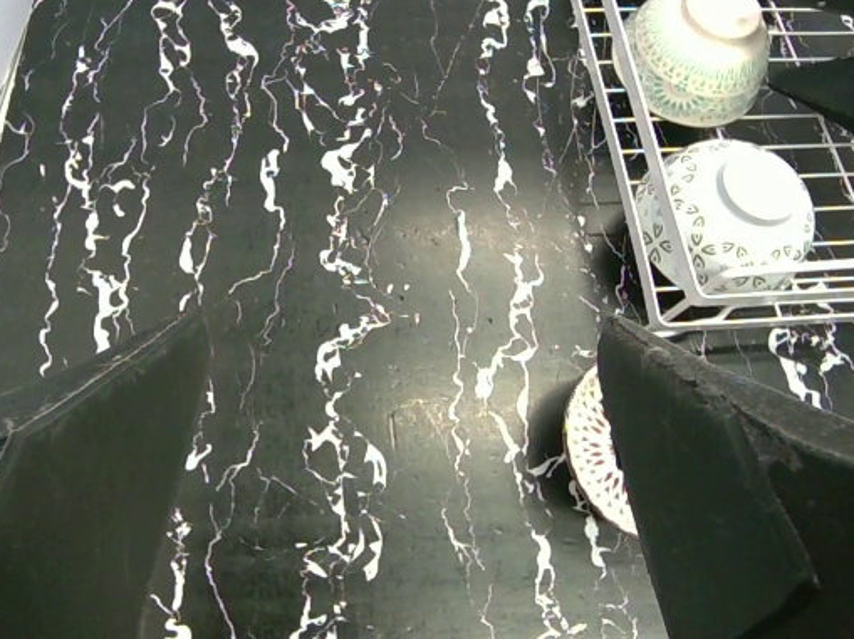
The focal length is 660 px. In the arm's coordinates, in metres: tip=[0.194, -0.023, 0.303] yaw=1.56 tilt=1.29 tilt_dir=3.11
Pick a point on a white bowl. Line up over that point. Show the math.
White bowl: at (698, 36)
Spot straight below the gripper: (371, 458)
Offset right in the image ~ 0.215 m
Offset up in the image ~ 0.273 m
Image right, in the arm's axes = (cos(yaw), sin(yaw)) = (cos(1.56), sin(1.56)) = (0.011, 1.000)
Image up, in the arm's axes = (-sin(yaw), cos(yaw)) = (-1.000, 0.011)
Move = offset right * image right + offset up * image up = 0.215 * (0.011, 1.000) + 0.273 * (-1.000, 0.011) = (-0.271, 0.218) m
New position = tip + move = (0.194, -0.023) + (-0.271, 0.218) = (-0.077, 0.195) m
Distance to move = sqrt((-0.271)**2 + 0.218**2) = 0.348 m
Lined up already (within 0.02 m)? 0.348 >= 0.02, so no
